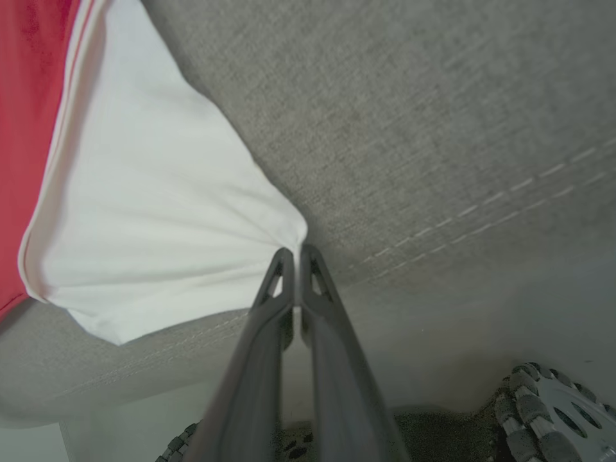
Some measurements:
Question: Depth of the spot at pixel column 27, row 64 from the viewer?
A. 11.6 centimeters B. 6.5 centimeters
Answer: A.

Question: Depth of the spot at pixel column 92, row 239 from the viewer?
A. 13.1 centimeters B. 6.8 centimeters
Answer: A.

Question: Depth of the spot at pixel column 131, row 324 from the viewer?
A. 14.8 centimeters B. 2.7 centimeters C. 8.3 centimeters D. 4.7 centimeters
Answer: A.

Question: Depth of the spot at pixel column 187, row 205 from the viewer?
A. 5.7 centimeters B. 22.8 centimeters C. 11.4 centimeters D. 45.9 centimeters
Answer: C.

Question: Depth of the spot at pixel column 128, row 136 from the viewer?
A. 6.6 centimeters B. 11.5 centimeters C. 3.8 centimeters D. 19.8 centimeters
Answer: B.

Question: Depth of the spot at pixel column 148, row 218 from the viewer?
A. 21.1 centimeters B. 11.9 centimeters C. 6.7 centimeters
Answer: B.

